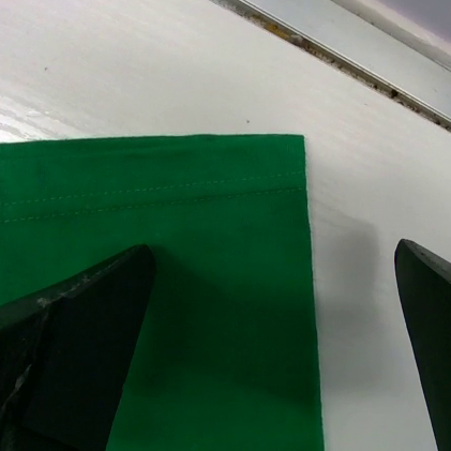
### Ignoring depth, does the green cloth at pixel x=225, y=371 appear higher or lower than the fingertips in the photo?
lower

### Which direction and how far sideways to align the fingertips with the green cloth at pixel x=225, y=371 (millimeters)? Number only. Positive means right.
-18

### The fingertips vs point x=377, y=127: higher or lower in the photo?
lower

